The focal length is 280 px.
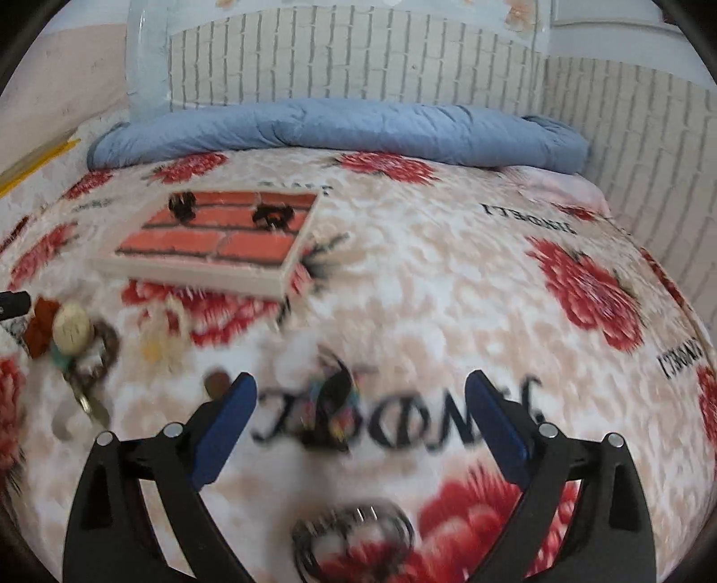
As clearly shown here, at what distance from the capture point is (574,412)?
189 millimetres

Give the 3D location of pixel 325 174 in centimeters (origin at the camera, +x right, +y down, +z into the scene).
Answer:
(-7.7, -26.3, 56.5)

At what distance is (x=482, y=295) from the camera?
310 millimetres

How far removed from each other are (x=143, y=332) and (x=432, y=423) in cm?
26.2

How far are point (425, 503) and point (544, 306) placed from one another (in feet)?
0.933

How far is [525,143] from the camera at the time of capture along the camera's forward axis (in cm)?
66.3

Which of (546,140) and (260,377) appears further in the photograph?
(546,140)

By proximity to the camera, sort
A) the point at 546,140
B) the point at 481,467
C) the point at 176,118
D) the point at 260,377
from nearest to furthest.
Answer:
the point at 481,467 < the point at 260,377 < the point at 546,140 < the point at 176,118

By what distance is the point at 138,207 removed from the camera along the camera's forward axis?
1.426 ft

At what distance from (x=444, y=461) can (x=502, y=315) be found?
0.606 feet

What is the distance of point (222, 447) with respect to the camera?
0.242 ft

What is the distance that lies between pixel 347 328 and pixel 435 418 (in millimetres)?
119

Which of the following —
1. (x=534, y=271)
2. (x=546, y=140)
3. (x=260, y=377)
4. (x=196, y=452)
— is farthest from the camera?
(x=546, y=140)

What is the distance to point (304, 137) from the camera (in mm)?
730

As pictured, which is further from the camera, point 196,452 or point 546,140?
point 546,140

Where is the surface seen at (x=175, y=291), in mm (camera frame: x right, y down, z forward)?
(-221, -3, 279)

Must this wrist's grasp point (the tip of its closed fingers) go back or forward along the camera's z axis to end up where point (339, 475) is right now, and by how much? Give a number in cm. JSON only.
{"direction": "forward", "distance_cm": 3.2}

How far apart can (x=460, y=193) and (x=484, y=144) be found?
0.313 m

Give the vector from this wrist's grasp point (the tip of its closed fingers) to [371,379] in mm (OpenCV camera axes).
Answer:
(9, 34, 93)

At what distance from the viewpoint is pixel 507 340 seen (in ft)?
0.851

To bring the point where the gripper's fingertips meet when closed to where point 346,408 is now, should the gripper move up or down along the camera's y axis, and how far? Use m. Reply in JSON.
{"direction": "down", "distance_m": 0.044}

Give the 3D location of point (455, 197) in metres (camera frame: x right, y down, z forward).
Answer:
(0.204, -0.206, 0.540)

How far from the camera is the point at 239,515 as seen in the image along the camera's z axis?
12.5 cm

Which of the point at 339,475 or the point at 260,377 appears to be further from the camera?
the point at 260,377

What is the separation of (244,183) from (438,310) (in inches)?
18.90

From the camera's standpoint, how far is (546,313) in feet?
0.970

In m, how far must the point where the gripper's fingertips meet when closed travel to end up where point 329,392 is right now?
0.077
